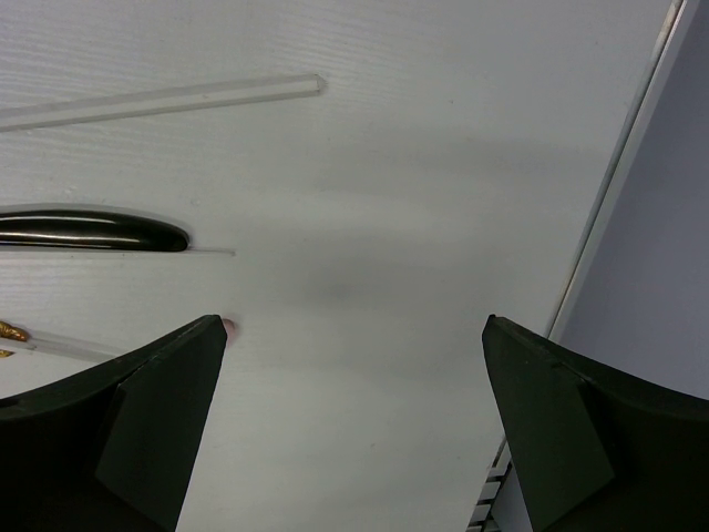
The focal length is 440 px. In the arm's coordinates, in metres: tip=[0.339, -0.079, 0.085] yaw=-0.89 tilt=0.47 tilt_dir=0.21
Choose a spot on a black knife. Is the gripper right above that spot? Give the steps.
Black knife: at (93, 231)
Spot straight below the gripper: (316, 237)
Gap right in the picture ≈ -0.101 m
Gap up in the picture ≈ 0.014 m
Picture right, in the arm's axes = (cos(yaw), sin(yaw)) = (cos(-0.89), sin(-0.89)) = (0.629, -0.777)
Picture up, in the arm's axes = (-sin(yaw), cos(yaw)) = (0.777, 0.629)
Move = gap right * picture right + gap up * picture up = -0.101 * (0.629, -0.777) + 0.014 * (0.777, 0.629) = (-0.053, 0.087) m
New position = tip + move = (0.339, -0.079) + (-0.053, 0.087) = (0.286, 0.008) m
Length of the move = sqrt((-0.053)^2 + 0.087^2) = 0.102 m
Lined up (within 0.02 m)? 0.102 >= 0.02, so no
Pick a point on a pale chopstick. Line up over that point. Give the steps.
Pale chopstick: at (166, 100)
Spot straight below the gripper: (316, 237)
Gap right in the picture ≈ -0.060 m
Gap up in the picture ≈ 0.068 m
Picture right, in the arm's axes = (cos(yaw), sin(yaw)) = (cos(-0.89), sin(-0.89)) = (0.629, -0.777)
Picture up, in the arm's axes = (-sin(yaw), cos(yaw)) = (0.777, 0.629)
Move = gap right * picture right + gap up * picture up = -0.060 * (0.629, -0.777) + 0.068 * (0.777, 0.629) = (0.015, 0.089) m
New position = tip + move = (0.339, -0.079) + (0.015, 0.089) = (0.354, 0.010) m
Length of the move = sqrt(0.015^2 + 0.089^2) = 0.090 m
Already lined up (within 0.02 m)? 0.090 >= 0.02, so no
